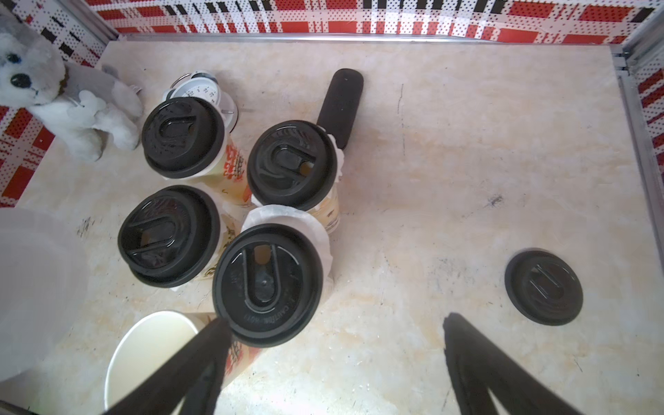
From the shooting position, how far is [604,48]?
1.409ft

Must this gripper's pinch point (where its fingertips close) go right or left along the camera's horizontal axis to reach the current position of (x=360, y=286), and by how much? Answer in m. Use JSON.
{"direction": "right", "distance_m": 0.038}

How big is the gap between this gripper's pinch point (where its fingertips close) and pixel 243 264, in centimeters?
11.2

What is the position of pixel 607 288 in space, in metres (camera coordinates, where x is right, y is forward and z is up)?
(0.371, 0.315, -0.107)

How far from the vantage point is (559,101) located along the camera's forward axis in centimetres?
40.7

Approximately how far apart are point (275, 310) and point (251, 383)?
23.2 centimetres

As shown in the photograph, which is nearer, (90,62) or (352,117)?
(352,117)

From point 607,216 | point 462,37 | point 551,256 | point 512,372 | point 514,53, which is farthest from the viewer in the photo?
point 462,37

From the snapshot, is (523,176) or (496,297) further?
(523,176)

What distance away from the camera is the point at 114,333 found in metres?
0.372

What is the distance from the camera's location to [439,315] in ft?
1.072

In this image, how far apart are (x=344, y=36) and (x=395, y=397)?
64.0 centimetres

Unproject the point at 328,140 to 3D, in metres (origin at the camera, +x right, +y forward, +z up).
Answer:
(-0.006, 0.224, 0.057)

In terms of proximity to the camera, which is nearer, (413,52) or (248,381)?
(248,381)

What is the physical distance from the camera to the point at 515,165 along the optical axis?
0.380 meters

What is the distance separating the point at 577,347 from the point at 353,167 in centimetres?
38.0

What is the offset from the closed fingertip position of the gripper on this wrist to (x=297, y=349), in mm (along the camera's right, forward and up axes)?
(-54, 239, -145)

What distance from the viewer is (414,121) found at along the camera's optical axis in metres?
0.426

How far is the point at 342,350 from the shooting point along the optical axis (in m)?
0.327

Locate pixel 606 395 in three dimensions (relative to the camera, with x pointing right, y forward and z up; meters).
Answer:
(0.330, 0.282, -0.217)

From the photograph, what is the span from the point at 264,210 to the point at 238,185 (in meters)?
0.124

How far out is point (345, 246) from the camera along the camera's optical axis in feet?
1.217

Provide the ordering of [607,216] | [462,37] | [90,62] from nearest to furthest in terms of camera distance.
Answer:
1. [607,216]
2. [462,37]
3. [90,62]

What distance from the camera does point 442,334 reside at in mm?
320

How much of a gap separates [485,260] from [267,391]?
35.6 cm

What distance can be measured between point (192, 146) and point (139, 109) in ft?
1.351

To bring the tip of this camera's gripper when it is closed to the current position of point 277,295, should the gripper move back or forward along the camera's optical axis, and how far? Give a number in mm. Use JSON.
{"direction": "forward", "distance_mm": 83}
